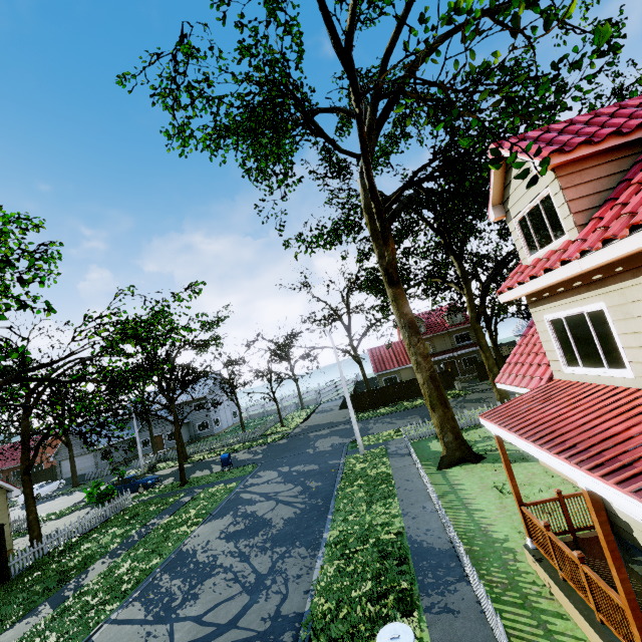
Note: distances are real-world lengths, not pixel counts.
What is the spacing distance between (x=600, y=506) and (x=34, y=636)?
15.9 m

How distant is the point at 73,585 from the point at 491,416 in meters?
17.0

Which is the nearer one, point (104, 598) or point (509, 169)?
point (509, 169)

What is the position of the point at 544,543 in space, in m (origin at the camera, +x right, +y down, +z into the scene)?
(4.78, 4.76, 6.88)

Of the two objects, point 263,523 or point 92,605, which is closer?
point 92,605

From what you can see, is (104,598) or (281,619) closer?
(281,619)

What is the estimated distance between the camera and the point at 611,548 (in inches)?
177

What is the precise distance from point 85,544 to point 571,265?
23.8 meters

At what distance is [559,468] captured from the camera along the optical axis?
4.95 meters

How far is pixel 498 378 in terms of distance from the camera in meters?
12.7

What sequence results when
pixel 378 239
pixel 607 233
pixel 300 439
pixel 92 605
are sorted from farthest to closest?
pixel 300 439
pixel 378 239
pixel 92 605
pixel 607 233

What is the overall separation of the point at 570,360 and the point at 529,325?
6.15m

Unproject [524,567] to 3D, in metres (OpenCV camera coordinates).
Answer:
(4.77, 5.79, 7.54)

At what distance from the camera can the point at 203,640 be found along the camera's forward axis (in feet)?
26.9

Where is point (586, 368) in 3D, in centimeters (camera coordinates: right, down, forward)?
(559, 100, 676)

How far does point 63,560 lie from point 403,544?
1647 centimetres

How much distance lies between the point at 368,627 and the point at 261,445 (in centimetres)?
2715

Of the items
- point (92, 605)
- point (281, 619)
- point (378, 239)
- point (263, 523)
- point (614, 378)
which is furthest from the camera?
point (378, 239)

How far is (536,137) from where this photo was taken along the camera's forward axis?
22.1 feet

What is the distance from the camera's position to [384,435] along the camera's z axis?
913 inches

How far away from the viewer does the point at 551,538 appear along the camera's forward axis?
6426 millimetres

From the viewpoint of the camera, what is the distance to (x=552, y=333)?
24.8 feet

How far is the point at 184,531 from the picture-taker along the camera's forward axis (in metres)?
15.4
